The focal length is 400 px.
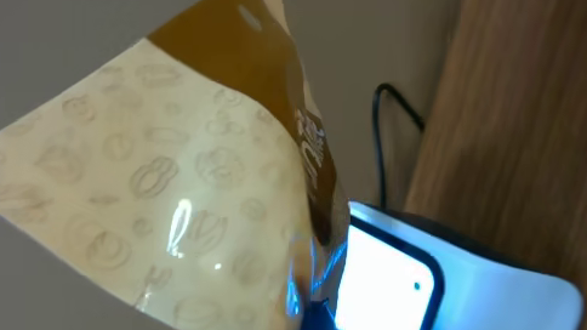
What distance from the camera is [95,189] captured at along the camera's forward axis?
0.211 feet

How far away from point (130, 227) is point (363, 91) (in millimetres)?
272

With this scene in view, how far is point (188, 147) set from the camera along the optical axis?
2.86 inches

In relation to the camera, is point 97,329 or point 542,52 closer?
point 542,52

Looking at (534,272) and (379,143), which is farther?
(379,143)

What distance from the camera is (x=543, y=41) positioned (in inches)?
9.26

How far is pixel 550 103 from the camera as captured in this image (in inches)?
8.77

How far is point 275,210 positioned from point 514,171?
0.697ft

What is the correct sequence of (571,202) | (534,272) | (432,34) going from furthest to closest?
(432,34)
(571,202)
(534,272)

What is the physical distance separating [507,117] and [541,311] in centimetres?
12.4

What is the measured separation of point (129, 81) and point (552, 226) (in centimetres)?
21.9

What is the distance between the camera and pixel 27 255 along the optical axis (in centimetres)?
26.4

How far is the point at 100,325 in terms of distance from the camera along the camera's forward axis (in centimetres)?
28.6

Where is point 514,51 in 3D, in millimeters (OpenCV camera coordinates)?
(143, -73, 255)

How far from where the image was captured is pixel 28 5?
0.795 feet

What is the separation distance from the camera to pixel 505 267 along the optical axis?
17.7cm

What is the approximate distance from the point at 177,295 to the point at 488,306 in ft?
0.519

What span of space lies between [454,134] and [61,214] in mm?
280

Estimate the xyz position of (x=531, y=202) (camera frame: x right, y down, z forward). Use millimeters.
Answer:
(135, 21, 220)

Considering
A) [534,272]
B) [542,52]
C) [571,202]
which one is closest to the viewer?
[534,272]

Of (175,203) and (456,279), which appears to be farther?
(456,279)

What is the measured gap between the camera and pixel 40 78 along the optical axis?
0.250 m

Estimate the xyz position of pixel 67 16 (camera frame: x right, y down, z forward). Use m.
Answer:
(-0.141, -0.093, 0.249)
